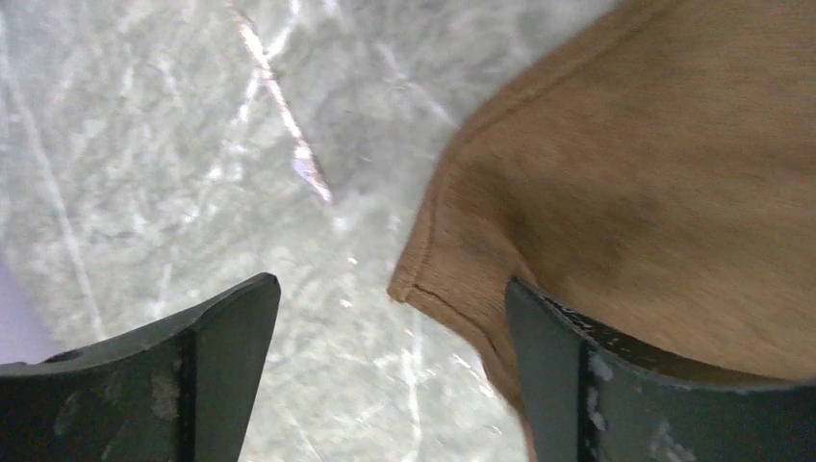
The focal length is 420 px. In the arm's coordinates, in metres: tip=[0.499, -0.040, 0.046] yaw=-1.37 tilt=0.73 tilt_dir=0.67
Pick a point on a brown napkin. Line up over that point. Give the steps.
Brown napkin: at (622, 190)
Where the gripper would land: (418, 258)
Gap right in the picture: about 0.073 m
Gap up in the picture: about 0.035 m
Picture right, in the arm's axes = (cos(yaw), sin(yaw)) = (cos(-1.37), sin(-1.37)) = (0.199, -0.980)
Picture up, in the arm's axes = (-sin(yaw), cos(yaw)) = (0.980, 0.199)
Move = gap right * picture right + gap up * picture up = 0.073 * (0.199, -0.980) + 0.035 * (0.980, 0.199) = (0.049, -0.065) m
Target = tip + move = (0.499, -0.040) + (0.049, -0.065) = (0.548, -0.105) m
Distance to move = sqrt(0.049^2 + (-0.065)^2) = 0.081 m
Lined up before moving (within 0.02 m)? 0.081 >= 0.02, so no
